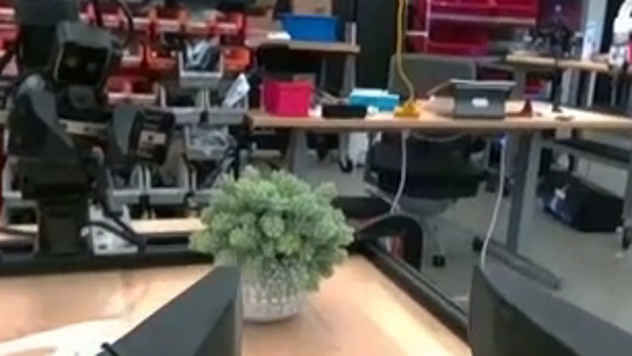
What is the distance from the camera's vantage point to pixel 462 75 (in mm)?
3432

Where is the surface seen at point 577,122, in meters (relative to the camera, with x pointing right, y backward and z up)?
(1.138, -2.948, 0.243)

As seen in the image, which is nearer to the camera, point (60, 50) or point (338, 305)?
point (60, 50)

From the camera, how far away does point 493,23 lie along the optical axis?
5.544 m

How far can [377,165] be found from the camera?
3261 millimetres

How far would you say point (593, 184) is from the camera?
13.172ft

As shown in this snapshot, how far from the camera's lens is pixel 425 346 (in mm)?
617

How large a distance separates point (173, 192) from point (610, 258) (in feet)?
7.915

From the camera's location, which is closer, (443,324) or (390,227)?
(443,324)

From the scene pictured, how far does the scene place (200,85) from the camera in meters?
2.332

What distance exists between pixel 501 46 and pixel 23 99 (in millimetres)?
5408

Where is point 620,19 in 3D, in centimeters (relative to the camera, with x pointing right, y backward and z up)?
(165.3, -367.3, 86.3)

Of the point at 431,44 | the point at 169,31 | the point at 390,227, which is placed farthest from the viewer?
the point at 431,44

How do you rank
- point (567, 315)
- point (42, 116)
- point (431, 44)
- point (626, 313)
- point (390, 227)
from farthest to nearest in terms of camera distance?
point (431, 44)
point (626, 313)
point (390, 227)
point (42, 116)
point (567, 315)

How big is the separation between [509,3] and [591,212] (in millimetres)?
2312

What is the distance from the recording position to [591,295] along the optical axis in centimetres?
304.7

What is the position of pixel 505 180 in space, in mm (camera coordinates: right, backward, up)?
(1002, -3579, -11)

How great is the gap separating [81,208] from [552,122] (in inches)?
99.15

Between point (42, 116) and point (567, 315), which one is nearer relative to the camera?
point (567, 315)

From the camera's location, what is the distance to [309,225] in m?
0.607

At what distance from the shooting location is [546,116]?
3.008 meters

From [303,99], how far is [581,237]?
7.131 feet

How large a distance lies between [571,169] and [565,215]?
512 millimetres
